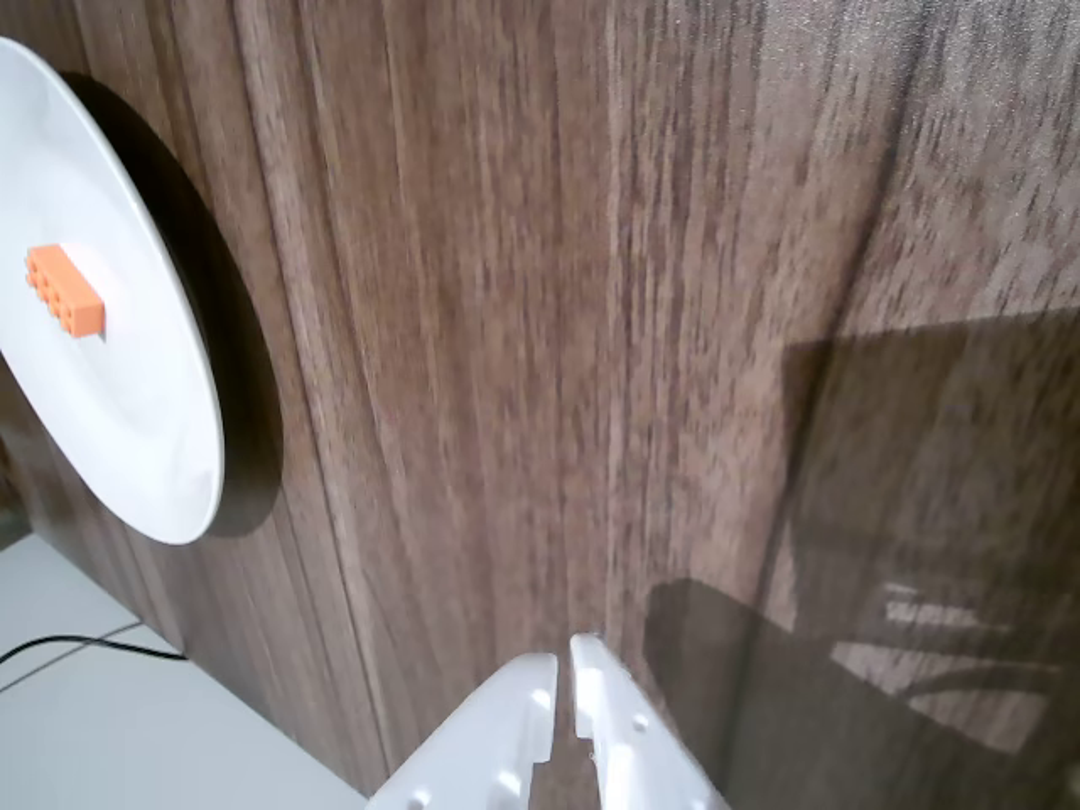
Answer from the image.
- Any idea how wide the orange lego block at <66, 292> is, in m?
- 0.016 metres
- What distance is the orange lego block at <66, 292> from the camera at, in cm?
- 21.3 centimetres
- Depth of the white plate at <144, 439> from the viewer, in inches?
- 9.3 inches
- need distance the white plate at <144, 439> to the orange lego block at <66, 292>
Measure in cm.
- 6.0 centimetres
